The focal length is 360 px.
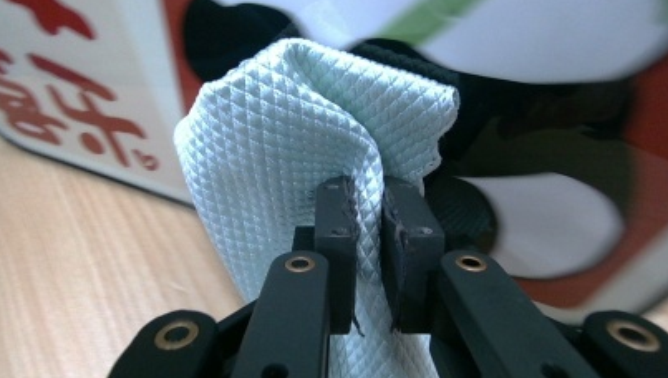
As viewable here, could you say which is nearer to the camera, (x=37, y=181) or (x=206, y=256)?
(x=206, y=256)

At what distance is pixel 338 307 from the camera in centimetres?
7.8

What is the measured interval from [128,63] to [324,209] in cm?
8.5

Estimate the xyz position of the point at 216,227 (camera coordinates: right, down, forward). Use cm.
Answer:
(-3.7, 1.2, 11.4)

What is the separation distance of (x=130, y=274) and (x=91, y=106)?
0.241ft

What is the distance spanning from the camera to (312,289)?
0.207ft

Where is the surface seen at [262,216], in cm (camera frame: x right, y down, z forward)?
(-2.1, 0.8, 10.6)

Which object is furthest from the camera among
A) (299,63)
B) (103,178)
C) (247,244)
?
(103,178)

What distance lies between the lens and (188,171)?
0.332 ft

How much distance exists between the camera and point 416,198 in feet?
0.289

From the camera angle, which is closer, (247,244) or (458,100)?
(458,100)

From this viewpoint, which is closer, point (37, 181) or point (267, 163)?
point (267, 163)

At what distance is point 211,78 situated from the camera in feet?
0.295

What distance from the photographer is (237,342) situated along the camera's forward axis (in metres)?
0.064

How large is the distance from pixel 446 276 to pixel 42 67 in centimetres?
16.1

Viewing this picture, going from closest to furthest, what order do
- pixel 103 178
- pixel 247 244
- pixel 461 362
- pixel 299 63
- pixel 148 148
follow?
pixel 461 362, pixel 299 63, pixel 247 244, pixel 148 148, pixel 103 178

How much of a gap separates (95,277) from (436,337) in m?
0.156

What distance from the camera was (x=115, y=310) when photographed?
0.154 meters

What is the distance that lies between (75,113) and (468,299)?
0.166 meters

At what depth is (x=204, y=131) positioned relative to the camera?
9.3 centimetres

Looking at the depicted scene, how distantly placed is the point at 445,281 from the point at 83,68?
13.7 centimetres

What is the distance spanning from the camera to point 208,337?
0.056 m

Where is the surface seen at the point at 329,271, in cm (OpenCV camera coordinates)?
(-0.1, 1.6, 6.9)
